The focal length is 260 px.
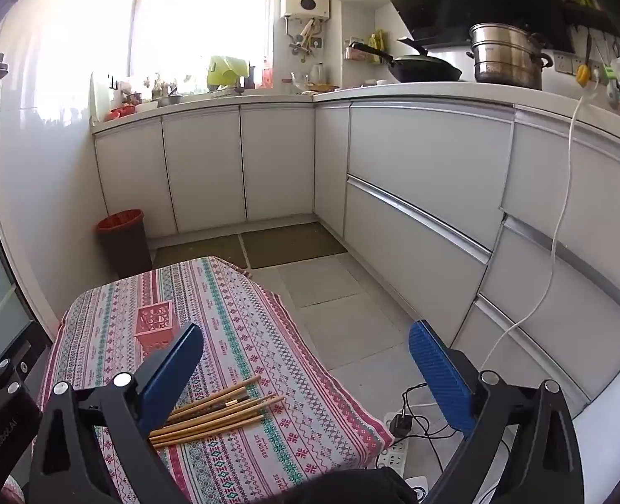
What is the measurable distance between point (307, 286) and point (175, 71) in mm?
1721

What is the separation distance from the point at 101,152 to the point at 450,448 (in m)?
1.822

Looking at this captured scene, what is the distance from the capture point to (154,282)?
615 mm

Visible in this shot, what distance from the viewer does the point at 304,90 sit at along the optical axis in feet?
4.663

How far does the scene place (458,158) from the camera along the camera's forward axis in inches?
20.49

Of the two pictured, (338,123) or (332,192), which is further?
(332,192)

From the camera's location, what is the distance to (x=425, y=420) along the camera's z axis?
522mm

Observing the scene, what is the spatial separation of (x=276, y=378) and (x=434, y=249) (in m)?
0.542

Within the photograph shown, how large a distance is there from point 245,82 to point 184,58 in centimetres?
52.3

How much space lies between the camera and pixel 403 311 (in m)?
0.921

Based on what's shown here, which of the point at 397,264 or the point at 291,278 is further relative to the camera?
the point at 291,278

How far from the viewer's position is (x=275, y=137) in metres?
1.253

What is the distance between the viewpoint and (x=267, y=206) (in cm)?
143.5

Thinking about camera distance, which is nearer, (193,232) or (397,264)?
(397,264)

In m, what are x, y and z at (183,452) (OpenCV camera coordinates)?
(-0.187, 0.299, 0.260)

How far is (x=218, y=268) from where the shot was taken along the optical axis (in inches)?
27.34

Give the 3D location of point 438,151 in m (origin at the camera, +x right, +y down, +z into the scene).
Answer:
(0.338, -0.264, 0.577)

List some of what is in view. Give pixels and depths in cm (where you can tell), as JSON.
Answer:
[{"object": "holder", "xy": [155, 325]}, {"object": "chopsticks", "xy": [220, 414], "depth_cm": 32.5}]
